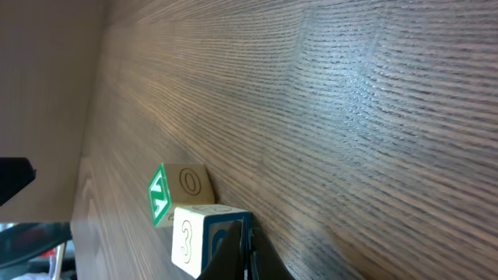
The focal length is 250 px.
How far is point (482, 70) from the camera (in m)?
0.07
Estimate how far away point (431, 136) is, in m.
0.07
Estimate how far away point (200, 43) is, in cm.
19.3
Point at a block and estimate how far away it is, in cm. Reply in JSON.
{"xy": [179, 187], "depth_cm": 14.6}
